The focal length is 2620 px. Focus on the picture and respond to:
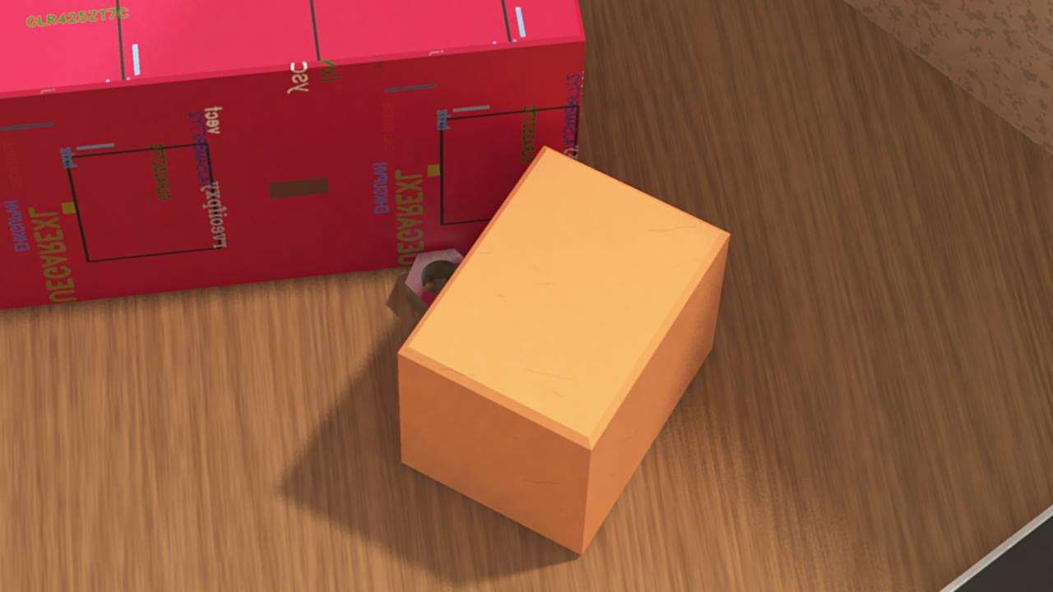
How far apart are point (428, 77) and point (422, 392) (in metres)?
0.058

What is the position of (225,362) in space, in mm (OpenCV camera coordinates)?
(-59, 13, 518)

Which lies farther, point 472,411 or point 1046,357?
point 1046,357

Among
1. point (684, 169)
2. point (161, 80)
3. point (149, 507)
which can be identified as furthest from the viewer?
point (684, 169)

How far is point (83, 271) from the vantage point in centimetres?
51.5

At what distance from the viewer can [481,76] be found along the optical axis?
0.481m

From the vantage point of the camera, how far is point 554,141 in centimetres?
50.1

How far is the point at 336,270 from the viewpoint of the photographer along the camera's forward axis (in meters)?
0.528

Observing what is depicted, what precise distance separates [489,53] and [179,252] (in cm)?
8.1

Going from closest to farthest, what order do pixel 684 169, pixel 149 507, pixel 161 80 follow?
1. pixel 161 80
2. pixel 149 507
3. pixel 684 169

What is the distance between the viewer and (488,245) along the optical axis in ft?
1.584

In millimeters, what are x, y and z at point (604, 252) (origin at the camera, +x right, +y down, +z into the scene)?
(14, -8, 483)

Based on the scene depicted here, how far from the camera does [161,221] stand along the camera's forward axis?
1.657ft

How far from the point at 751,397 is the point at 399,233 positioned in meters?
0.077

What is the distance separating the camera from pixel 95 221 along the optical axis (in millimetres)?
502

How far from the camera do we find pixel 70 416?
0.511 m

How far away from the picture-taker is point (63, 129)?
1.563 feet

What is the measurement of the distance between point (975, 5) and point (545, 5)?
10.7cm

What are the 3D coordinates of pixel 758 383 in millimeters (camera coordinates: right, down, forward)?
(46, 17, 518)

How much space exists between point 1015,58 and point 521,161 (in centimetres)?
10.9

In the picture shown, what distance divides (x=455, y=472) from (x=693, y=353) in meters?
0.052

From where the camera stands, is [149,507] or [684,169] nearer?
[149,507]

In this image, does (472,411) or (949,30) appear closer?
(472,411)
